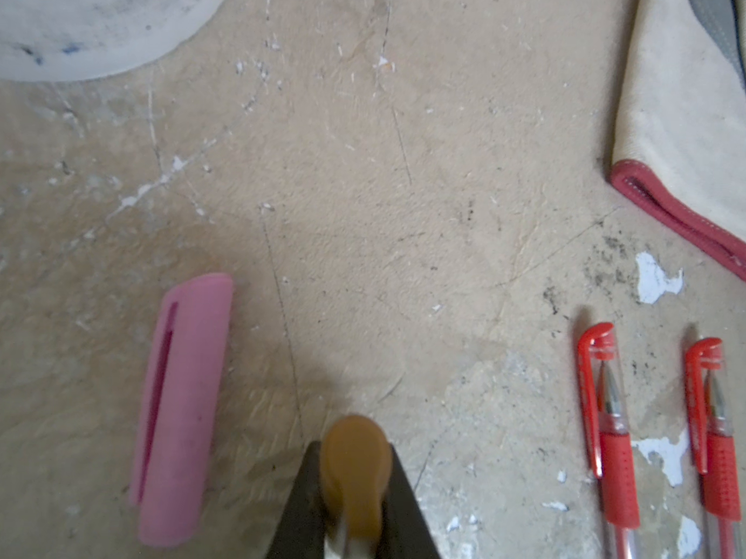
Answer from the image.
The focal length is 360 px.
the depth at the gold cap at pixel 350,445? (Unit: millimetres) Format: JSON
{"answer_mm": 60}

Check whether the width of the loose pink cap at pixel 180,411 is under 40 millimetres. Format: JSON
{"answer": true}

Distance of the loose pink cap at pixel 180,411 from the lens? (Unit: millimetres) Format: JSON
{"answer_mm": 84}

